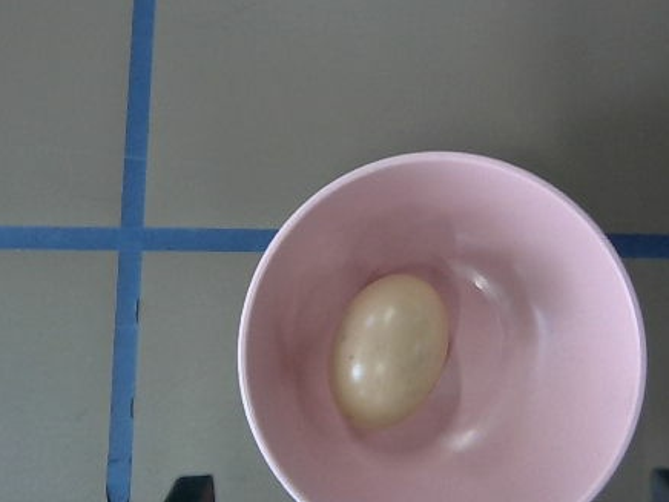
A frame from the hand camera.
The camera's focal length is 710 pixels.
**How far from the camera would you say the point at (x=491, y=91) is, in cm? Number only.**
29.2

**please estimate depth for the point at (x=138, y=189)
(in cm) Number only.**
30.6

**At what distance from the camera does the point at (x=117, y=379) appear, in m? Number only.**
0.304

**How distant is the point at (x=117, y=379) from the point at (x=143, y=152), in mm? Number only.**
96

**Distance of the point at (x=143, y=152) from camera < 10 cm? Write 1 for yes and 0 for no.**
0

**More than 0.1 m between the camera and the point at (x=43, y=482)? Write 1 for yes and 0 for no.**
1

